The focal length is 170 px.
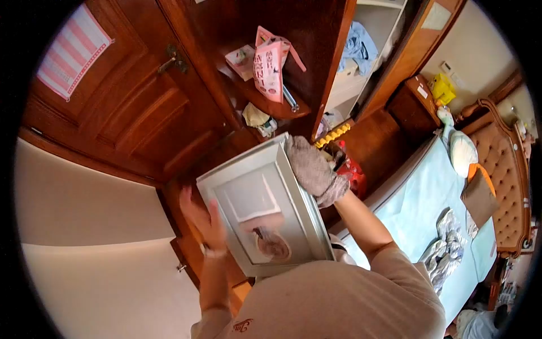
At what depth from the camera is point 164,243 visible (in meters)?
1.14

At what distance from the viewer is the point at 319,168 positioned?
28.9 cm

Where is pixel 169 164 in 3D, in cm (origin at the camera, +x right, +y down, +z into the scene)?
(-99.5, -14.9, 133.9)

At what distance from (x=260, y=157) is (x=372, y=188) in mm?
1095

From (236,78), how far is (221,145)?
90.5cm

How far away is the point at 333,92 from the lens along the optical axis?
84.0cm

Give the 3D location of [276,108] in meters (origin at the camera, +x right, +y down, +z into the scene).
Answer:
(-0.012, -0.320, 0.724)

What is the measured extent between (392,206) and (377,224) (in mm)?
666

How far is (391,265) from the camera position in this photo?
226mm

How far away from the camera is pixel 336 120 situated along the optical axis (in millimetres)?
1384

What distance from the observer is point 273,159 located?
331mm

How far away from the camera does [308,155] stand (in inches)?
11.45

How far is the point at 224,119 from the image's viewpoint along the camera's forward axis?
1267mm

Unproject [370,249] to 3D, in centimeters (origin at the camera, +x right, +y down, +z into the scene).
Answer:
(19.0, 14.3, 30.6)

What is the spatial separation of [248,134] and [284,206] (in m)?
1.40

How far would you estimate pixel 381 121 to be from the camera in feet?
5.21

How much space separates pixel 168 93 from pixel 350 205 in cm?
100.3

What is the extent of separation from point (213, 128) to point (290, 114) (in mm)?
832
